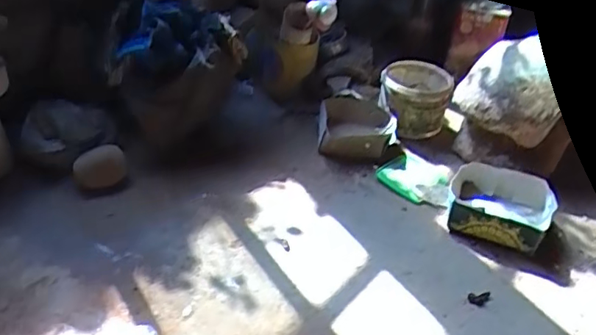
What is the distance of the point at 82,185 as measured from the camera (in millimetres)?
1295

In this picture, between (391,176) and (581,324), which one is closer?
(581,324)

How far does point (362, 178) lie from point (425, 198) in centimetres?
15.1

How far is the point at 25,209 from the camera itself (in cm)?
115.5

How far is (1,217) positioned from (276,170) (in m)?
0.575

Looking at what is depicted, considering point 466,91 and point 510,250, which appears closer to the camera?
point 510,250

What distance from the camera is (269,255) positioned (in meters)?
1.059

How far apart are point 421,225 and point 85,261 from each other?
65.8cm

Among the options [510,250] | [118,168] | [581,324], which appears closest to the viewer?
[581,324]

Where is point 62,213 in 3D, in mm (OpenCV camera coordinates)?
(-479, 93, 1135)

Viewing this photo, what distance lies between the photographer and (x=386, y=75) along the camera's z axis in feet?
4.588

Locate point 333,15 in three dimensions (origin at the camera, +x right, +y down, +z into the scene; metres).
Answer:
(0.087, -0.368, 1.354)

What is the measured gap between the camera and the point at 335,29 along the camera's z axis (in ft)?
5.220

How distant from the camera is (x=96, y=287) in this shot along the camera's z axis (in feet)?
3.145

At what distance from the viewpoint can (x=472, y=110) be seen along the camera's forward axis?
1.247 metres

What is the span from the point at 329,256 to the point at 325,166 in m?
0.295

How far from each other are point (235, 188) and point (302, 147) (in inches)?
8.06

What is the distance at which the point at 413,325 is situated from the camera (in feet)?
3.076

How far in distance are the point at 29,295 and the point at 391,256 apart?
645 millimetres

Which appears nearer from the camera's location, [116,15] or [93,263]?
[93,263]

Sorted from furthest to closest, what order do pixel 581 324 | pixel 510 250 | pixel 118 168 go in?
pixel 118 168 → pixel 510 250 → pixel 581 324

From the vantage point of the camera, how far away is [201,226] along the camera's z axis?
44.95 inches

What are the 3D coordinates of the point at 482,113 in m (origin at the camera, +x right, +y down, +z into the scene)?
(0.407, -0.119, 1.234)
